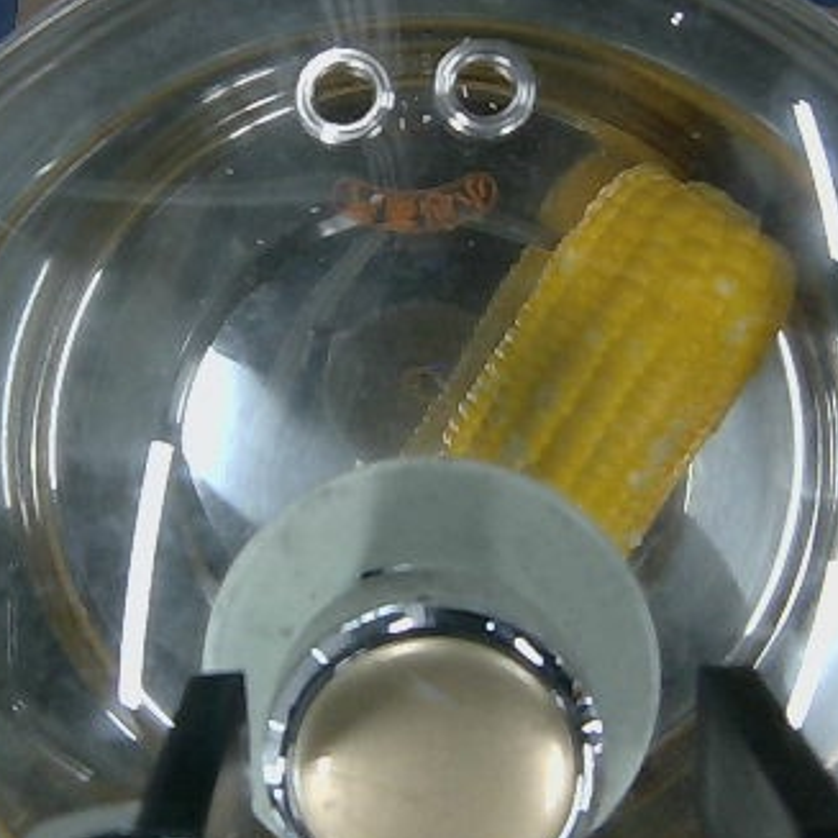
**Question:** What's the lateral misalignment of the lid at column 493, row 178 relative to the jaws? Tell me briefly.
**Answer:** 0.011 m right to line up with the lid.

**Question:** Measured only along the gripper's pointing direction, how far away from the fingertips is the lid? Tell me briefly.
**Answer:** About 0.094 m, forward only.

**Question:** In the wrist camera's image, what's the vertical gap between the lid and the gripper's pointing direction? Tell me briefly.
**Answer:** I'd say 0.076 m up.

